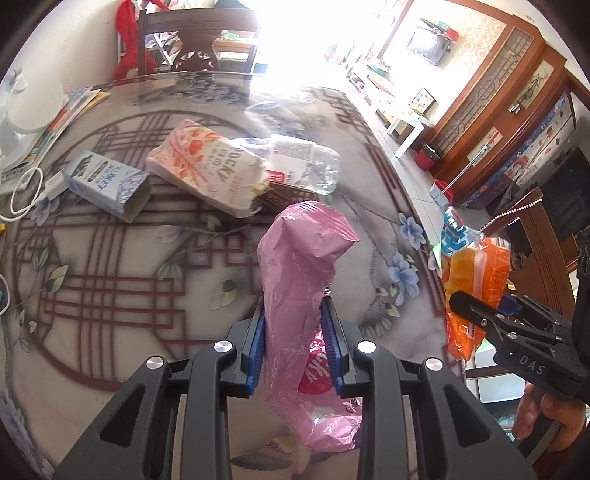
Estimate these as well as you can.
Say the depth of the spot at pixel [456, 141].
~170.4 centimeters.
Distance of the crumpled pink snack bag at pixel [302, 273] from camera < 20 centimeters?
Yes.
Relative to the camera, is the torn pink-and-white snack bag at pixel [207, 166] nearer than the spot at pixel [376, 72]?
Yes.
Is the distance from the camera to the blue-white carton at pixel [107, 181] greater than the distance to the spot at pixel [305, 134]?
No.
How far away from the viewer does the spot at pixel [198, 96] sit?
~35.6 centimeters.
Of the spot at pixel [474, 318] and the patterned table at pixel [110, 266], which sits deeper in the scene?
The patterned table at pixel [110, 266].
